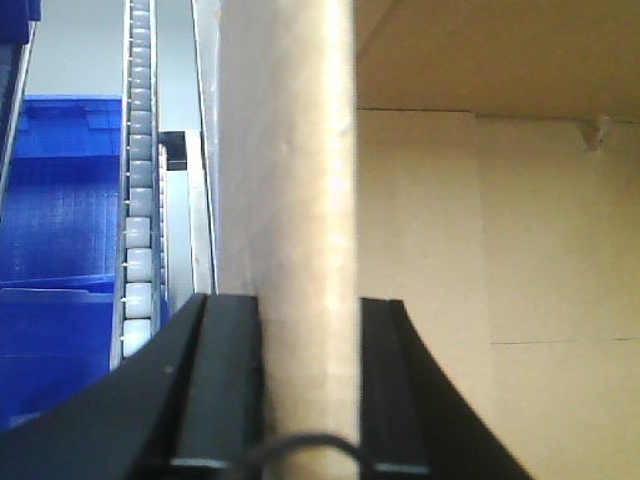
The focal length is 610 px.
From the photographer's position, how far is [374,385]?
0.299 feet

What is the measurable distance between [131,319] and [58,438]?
0.474m

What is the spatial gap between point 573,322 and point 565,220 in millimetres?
59

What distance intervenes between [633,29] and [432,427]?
0.839ft

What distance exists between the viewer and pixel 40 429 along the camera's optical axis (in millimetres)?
72

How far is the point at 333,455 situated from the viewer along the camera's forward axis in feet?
0.275

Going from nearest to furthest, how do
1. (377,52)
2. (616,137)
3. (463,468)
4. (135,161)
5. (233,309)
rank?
1. (463,468)
2. (233,309)
3. (377,52)
4. (616,137)
5. (135,161)

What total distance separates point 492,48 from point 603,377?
0.196 m

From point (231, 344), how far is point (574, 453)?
0.995ft

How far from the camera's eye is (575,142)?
38.5 centimetres

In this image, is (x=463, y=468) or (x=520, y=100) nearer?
(x=463, y=468)

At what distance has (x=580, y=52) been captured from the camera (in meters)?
0.297

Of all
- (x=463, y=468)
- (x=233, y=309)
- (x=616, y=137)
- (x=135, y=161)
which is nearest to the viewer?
(x=463, y=468)

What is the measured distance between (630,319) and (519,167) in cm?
10.6

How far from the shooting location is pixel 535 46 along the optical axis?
28.8 centimetres

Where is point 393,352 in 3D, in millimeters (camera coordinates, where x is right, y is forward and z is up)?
(11, 99, -17)

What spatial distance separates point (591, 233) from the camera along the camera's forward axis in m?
0.376

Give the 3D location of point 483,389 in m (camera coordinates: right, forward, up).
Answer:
(0.087, 0.343, -0.079)

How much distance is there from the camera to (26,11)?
2.018 ft

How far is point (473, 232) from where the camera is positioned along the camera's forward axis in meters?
0.348

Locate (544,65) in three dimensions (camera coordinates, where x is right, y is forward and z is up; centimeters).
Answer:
(10.9, 30.6, 8.5)

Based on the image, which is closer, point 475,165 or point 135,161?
point 475,165
